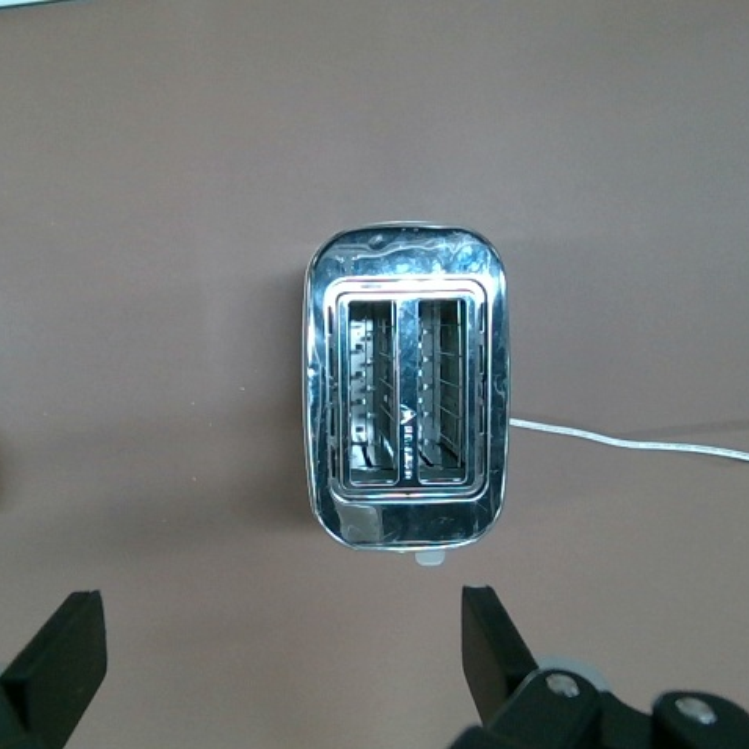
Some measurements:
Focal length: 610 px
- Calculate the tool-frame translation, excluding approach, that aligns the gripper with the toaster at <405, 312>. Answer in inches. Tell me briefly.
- Move the gripper 2.9 inches right and 2.9 inches up.
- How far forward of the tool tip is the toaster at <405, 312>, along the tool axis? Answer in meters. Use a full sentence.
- The forward distance from the fingertips along the gripper's pointing direction to the toaster at <405, 312> is 0.292 meters.
